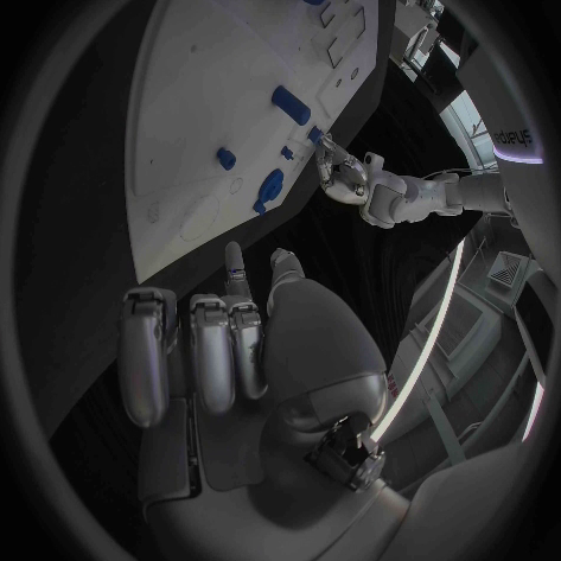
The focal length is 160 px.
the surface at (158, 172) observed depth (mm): 82
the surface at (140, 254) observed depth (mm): 128
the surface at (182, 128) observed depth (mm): 75
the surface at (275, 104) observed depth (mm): 123
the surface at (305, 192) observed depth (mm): 609
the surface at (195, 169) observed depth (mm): 110
